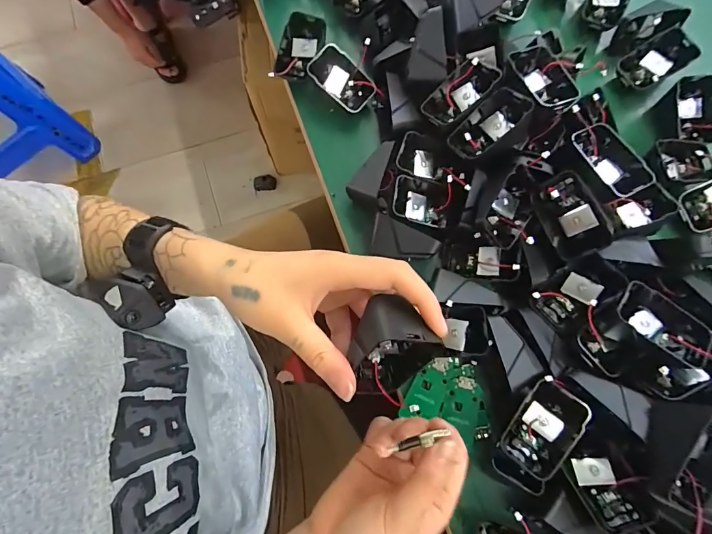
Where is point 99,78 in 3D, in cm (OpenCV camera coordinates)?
(-87.5, -64.3, 129.3)

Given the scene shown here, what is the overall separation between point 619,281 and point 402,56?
0.297 m

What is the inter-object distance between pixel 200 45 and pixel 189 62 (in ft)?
0.218

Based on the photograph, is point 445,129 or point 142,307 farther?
point 445,129

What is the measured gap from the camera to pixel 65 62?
1292 mm

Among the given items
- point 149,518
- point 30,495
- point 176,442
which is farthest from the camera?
point 176,442

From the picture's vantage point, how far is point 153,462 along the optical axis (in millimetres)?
240

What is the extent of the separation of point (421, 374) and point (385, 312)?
157mm

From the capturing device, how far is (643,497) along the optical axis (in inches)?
10.90

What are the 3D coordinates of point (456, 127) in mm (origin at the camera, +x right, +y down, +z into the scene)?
(93, -129, 351)

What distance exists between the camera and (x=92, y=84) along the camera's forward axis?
4.236ft

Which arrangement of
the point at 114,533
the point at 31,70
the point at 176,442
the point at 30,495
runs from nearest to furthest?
the point at 30,495
the point at 114,533
the point at 176,442
the point at 31,70

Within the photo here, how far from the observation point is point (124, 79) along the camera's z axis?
130.6 cm

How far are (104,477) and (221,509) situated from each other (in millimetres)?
167

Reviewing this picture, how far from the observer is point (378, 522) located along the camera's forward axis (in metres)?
0.235

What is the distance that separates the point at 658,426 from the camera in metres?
0.282

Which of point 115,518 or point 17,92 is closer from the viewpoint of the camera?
point 115,518

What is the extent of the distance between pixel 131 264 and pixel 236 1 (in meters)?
0.778

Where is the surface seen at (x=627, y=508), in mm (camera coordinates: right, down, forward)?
(205, 183, 284)

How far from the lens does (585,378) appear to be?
30.1 cm

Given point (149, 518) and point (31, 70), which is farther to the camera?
point (31, 70)

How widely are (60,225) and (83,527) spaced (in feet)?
0.681

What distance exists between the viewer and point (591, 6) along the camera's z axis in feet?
1.440
